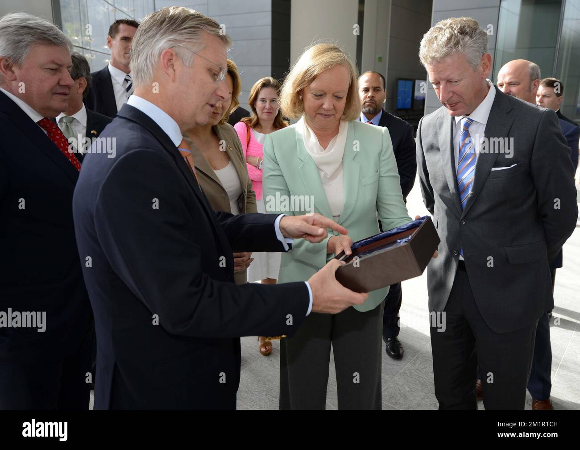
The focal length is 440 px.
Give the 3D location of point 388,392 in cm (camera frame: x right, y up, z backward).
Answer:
(66, -111, -291)

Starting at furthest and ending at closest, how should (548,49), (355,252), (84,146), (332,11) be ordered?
1. (332,11)
2. (548,49)
3. (84,146)
4. (355,252)

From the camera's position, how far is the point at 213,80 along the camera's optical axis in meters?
1.27

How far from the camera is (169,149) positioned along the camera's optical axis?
1200 millimetres

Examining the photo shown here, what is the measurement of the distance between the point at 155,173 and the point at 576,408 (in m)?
2.97

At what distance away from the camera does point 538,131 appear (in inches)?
70.1

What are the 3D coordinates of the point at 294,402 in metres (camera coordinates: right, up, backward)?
(0.02, -0.86, -2.12)

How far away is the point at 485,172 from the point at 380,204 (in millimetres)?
478

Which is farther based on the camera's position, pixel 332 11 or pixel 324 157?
pixel 332 11

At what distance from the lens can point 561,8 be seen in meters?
9.83

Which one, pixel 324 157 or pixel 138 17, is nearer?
pixel 324 157

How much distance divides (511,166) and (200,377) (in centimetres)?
147

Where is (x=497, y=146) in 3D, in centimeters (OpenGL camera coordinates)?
(88, 33, -185)

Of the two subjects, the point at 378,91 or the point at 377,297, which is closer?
the point at 377,297

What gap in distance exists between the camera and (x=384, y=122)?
3691 millimetres

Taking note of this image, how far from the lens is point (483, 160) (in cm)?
187

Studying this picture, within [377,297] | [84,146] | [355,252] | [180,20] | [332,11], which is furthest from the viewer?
[332,11]

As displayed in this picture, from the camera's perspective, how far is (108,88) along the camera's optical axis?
13.0ft

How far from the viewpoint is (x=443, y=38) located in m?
1.85

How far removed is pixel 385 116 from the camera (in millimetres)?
3729

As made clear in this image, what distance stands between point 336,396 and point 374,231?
1.43 metres

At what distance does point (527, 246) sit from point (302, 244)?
980 mm

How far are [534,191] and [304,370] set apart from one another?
130 centimetres
